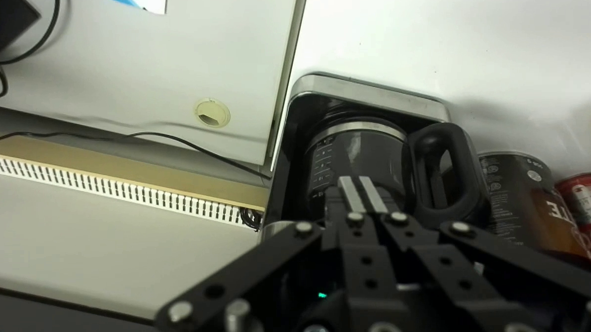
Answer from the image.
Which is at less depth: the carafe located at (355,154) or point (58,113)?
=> the carafe located at (355,154)
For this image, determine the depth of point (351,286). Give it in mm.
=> 90 millimetres
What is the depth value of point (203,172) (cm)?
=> 78.4 centimetres
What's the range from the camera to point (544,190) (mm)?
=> 467 millimetres
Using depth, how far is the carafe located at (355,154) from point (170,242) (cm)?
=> 43.2 centimetres
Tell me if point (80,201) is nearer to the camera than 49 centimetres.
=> no
